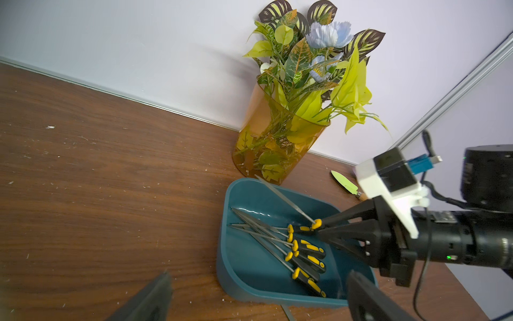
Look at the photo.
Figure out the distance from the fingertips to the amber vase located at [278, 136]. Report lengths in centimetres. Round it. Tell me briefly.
It measures 28 centimeters.
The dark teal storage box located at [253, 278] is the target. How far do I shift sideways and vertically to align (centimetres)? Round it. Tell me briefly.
Jog 0 centimeters to the left and 15 centimeters down.
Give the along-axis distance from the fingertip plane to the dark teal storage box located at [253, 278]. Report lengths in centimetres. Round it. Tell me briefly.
11 centimeters ahead.
